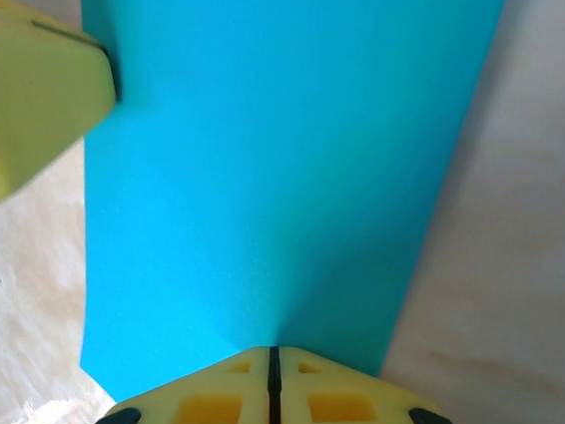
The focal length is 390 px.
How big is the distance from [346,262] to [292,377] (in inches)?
0.95

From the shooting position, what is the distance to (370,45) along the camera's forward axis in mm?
65

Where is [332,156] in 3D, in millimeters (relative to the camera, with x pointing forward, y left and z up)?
(74, -9, 10)

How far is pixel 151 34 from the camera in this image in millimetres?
90

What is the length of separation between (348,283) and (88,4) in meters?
0.094

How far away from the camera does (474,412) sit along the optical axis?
0.233ft

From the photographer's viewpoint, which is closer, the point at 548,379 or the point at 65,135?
the point at 548,379

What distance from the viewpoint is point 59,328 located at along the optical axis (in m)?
0.154

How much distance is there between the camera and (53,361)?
6.50 inches

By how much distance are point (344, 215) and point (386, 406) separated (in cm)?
3.4

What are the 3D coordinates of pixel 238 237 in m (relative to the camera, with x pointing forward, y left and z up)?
(0.091, 0.010, -0.006)

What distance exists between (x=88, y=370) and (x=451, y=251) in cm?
14.5

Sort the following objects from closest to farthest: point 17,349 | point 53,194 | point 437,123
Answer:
point 437,123
point 53,194
point 17,349

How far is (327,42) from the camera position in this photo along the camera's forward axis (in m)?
0.069

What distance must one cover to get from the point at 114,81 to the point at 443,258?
8.9 cm

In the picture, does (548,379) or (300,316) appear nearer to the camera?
(548,379)

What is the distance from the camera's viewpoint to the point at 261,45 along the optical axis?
0.076 m

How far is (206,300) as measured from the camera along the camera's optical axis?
103 mm

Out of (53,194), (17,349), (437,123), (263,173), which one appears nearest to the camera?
(437,123)

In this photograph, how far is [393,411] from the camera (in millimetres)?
62

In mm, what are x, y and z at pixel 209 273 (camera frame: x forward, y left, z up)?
(99, 19, -16)

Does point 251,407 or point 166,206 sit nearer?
point 251,407

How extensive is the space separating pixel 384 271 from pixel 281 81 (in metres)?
0.041
